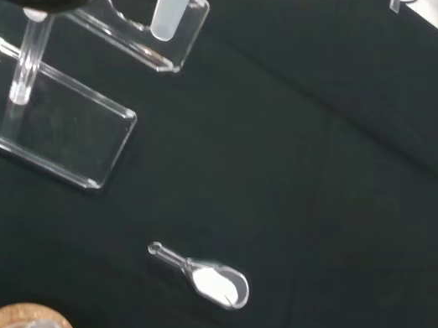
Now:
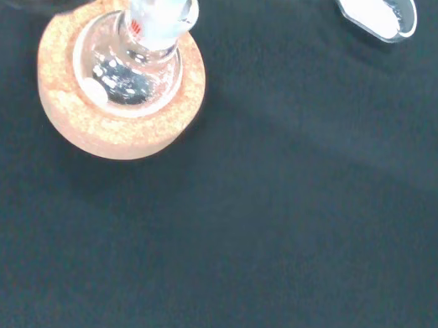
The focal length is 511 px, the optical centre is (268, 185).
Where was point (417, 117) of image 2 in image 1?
out of view
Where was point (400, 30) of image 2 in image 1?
[237, 300]
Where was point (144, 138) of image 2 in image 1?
out of view
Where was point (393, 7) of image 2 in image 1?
[232, 284]
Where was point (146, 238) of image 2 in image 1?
out of view
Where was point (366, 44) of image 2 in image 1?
[212, 311]
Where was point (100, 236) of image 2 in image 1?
out of view
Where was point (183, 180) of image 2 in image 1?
out of view
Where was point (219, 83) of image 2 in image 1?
out of view
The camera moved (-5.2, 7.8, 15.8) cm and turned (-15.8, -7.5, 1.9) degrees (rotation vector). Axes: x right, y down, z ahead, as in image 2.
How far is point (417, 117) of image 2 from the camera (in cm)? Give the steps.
Match in image 1: out of view, so can't triangulate
Depth by eye ≈ 35.6 cm
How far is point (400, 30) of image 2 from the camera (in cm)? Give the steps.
Match in image 1: (237, 300)
Lens distortion: small
Without the rotation = (237, 300) rotated by (15.8, 7.5, -1.9) degrees = (306, 157)
Parallax in y = 157 - 30 = 127 px
Pixels from centre = 157 - 185 = -28 px
Depth = (focal length × move down - pixels from centre × move ahead) / parallax = (511 × 7.8 - (-28) × 15.8) / 127 = (3985.8 - (-442.4)) / 127 = 4428.2 / 127 = 34.9 cm
